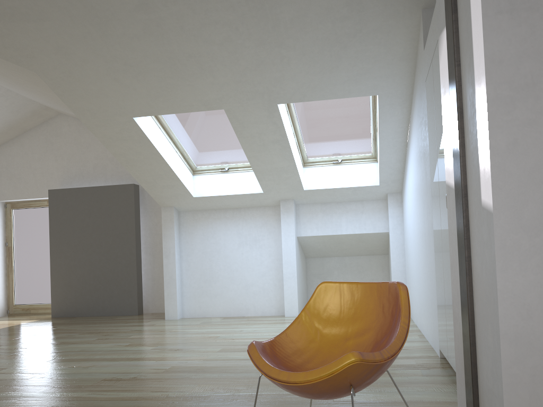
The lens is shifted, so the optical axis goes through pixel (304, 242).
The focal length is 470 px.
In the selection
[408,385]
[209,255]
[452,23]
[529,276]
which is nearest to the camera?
[529,276]

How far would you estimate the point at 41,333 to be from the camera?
6274mm

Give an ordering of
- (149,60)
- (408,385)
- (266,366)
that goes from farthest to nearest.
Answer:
(149,60) → (408,385) → (266,366)

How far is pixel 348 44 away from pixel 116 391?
3.41 metres

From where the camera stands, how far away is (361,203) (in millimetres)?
6926

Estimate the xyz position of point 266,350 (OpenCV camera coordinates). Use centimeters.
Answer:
(-17, 50, 219)

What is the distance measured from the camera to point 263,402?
2805mm

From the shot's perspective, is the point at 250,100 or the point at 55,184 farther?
the point at 55,184

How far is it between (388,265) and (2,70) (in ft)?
19.1

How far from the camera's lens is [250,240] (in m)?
7.16

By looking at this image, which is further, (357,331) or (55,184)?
(55,184)

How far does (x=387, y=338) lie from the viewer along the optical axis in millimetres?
2145

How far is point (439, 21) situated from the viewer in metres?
2.08

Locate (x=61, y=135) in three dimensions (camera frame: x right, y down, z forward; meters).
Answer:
(-4.44, -1.96, 8.60)

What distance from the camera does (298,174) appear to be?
6275 mm

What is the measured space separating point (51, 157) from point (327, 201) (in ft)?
17.5

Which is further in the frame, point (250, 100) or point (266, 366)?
point (250, 100)

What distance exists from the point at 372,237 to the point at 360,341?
191 inches

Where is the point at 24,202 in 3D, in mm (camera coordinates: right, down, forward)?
(-5279, -753, 8891)

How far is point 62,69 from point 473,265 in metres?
4.49

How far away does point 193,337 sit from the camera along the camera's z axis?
17.5 feet

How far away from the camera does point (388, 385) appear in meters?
3.05

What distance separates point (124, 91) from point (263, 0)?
1.88 m
